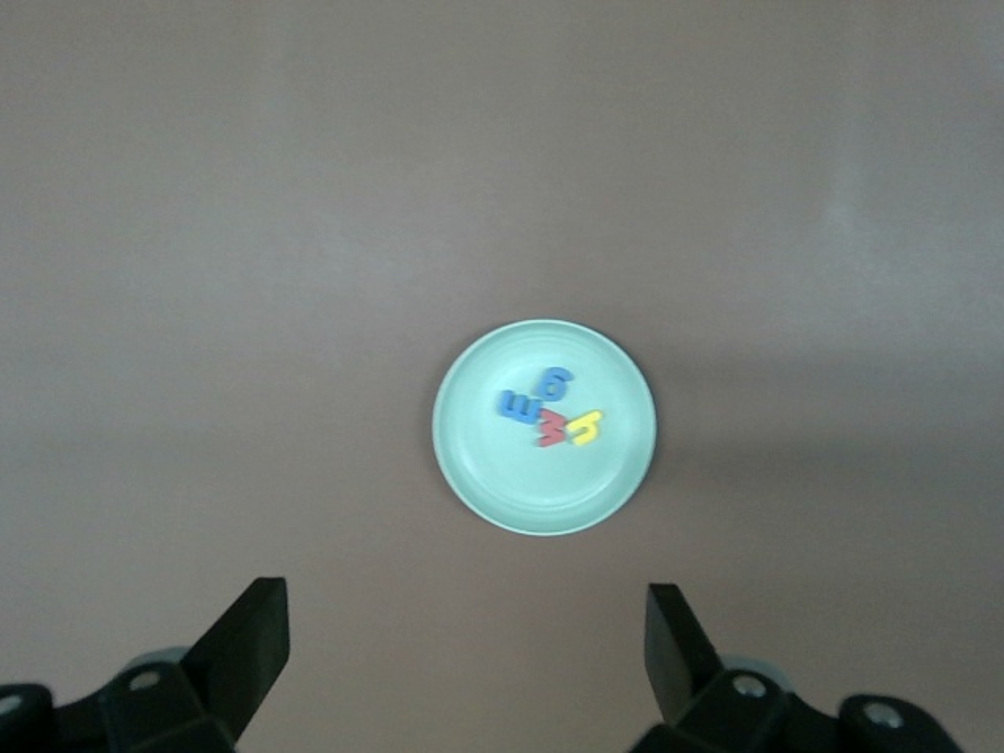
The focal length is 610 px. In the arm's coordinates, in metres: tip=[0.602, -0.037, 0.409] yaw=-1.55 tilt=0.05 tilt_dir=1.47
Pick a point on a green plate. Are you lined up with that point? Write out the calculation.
Green plate: at (476, 476)
Going straight down, the gripper lands at: (519, 414)
Offset right in the image ~ -0.042 m
Offset up in the image ~ -0.060 m
Image right, in the arm's axes = (cos(yaw), sin(yaw)) = (cos(-1.55), sin(-1.55)) = (0.021, -1.000)
Image up, in the arm's axes = (-sin(yaw), cos(yaw)) = (1.000, 0.021)
Move = offset right * image right + offset up * image up = -0.042 * (0.021, -1.000) + (-0.060) * (1.000, 0.021) = (-0.061, 0.041) m
Goal = tip + move = (0.602, -0.037) + (-0.061, 0.041) = (0.541, 0.004) m
Distance to move = sqrt((-0.061)**2 + 0.041**2) = 0.073 m
Lined up (within 0.02 m)? 0.073 >= 0.02, so no
